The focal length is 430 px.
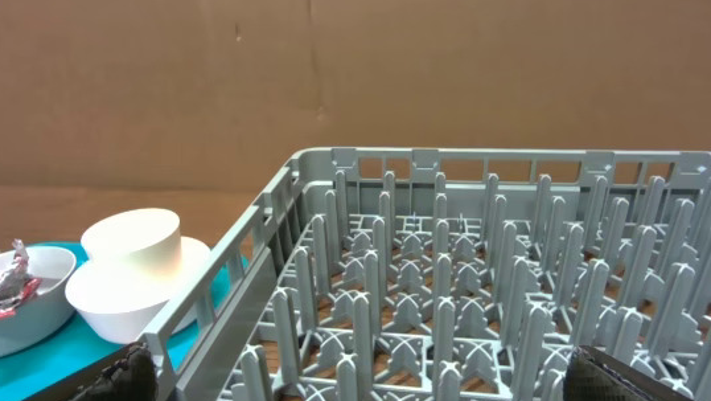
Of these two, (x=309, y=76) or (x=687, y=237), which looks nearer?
(x=687, y=237)

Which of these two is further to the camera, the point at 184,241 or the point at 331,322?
the point at 184,241

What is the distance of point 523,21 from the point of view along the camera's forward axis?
519 mm

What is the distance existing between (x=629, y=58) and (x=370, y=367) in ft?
1.596

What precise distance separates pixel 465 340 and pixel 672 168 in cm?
28.6

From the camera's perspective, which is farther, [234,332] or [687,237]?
[687,237]

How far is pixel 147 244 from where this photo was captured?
0.342 m

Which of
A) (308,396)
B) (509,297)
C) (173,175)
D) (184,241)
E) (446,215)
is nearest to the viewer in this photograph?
(308,396)

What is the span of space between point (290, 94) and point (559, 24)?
13.86 inches

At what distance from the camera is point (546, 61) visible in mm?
532

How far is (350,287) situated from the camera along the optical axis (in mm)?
417

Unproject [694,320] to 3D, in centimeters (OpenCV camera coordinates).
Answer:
(25.7, 9.1, 31.8)

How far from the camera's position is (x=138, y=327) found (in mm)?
338

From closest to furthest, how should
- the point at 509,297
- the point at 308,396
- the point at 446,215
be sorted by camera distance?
the point at 308,396 < the point at 509,297 < the point at 446,215

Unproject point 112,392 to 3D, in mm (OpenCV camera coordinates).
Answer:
(-45, 36, 79)

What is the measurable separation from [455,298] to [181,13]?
50.7 cm

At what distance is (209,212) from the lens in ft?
1.992

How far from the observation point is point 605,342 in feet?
1.032

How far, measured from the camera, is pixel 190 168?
0.672 meters

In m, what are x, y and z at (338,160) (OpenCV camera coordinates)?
(-0.020, -0.047, 0.511)

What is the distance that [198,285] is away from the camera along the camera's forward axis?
271mm

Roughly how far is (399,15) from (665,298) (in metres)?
0.416

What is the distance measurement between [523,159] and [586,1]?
208mm
